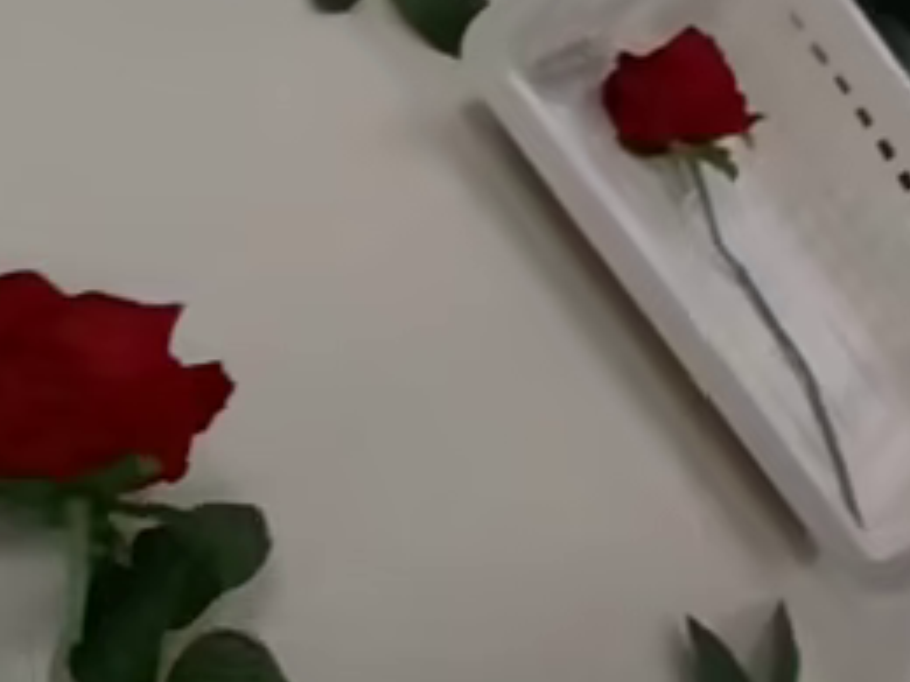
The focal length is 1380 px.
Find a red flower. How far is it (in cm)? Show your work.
Position in the image: (40, 379)
Edge pixels: (59, 479), (101, 295)
Apparent size = √((101 - 59)² + (479 - 295)²) = 189 px
Real size ≈ 5.6 cm
Depth = focal length × real size / apparent size = 1380 × 5.6 / 189 = 40.9 cm
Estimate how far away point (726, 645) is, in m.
0.661
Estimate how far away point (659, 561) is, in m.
0.653
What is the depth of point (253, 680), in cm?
42.8
